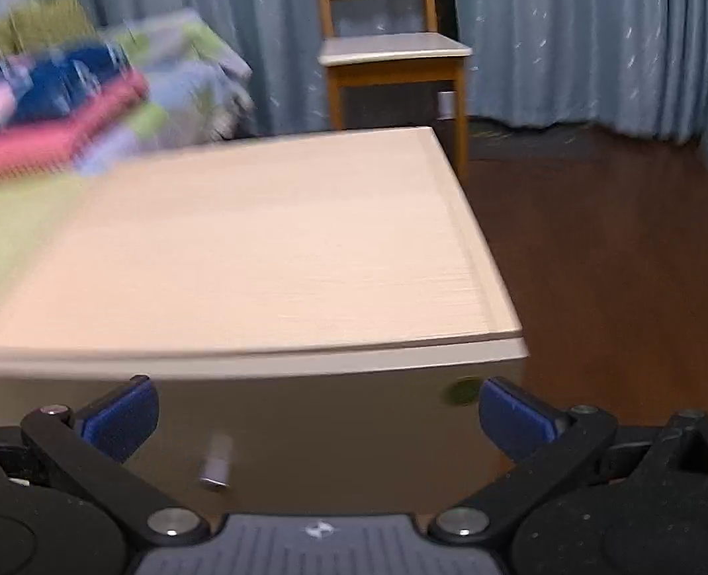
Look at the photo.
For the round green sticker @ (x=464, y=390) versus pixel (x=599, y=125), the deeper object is pixel (x=599, y=125).
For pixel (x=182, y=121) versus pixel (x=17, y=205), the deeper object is pixel (x=182, y=121).
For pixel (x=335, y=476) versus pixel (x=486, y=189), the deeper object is pixel (x=486, y=189).
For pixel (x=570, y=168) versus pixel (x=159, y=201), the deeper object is pixel (x=570, y=168).
